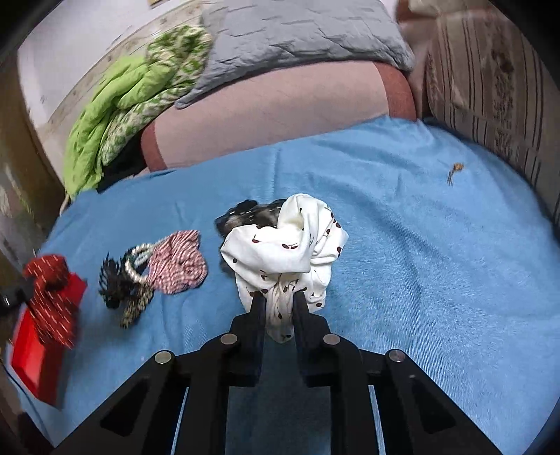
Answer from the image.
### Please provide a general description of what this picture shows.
The picture shows a black gripper at a white patterned scrunchie above a blue-covered bed, with other hair accessories, pillows and a green cloth in view.

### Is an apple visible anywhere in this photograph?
No, there is no apple.

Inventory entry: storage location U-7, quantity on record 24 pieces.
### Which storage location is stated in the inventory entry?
The stated storage location is U-7.

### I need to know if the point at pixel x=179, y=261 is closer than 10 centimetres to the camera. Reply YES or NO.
NO

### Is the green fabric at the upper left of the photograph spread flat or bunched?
Bunched

